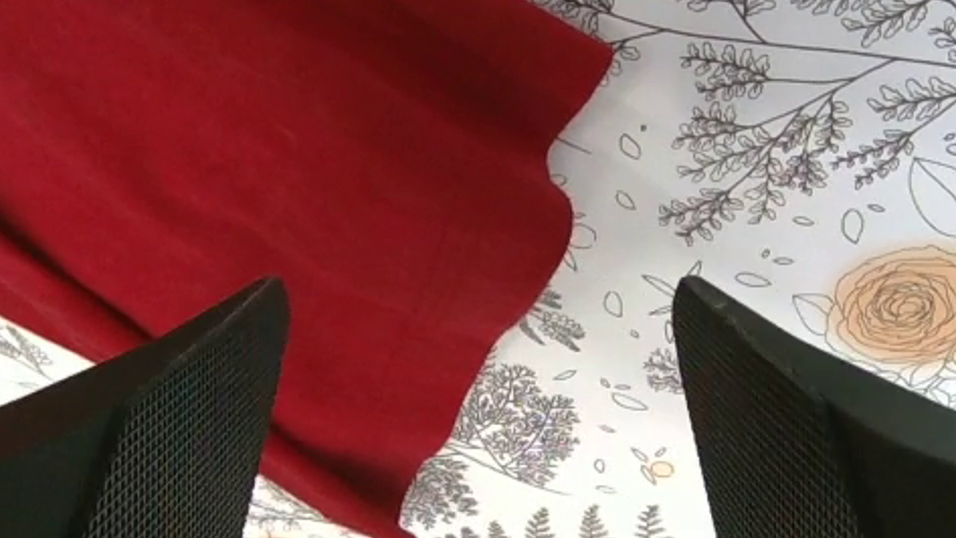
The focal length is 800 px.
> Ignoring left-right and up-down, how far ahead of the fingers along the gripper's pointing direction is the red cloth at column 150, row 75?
Close to 0.058 meters.
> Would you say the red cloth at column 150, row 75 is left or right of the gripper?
Confirmed: left.
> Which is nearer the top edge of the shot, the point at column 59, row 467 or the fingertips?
The fingertips are closer to the top edge than the point at column 59, row 467.
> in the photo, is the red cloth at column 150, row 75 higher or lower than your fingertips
The red cloth at column 150, row 75 is higher in the photo.
